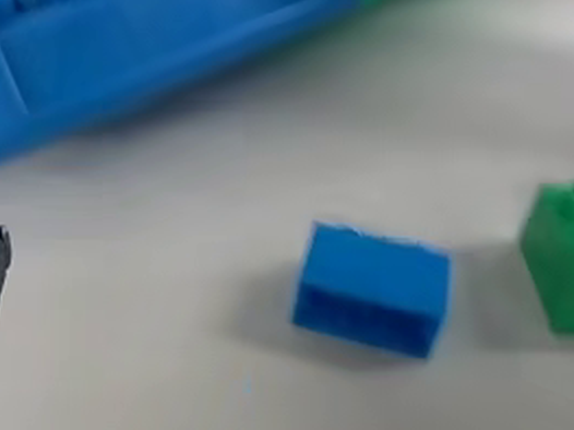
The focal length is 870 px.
**Question:** What's the distance to the surface at (212,374) from the camera position?
A. 19.0 in
B. 4.1 in
C. 6.8 in
D. 11.4 in
**Answer:** C

**Question:** Compute the norm of the vector from the surface at (396,398) to the surface at (446,400). I need it in inches.
**Answer:** 0.4 in.

**Question:** What's the camera depth reading for the surface at (326,306)?
A. 7.3 in
B. 12.7 in
**Answer:** A

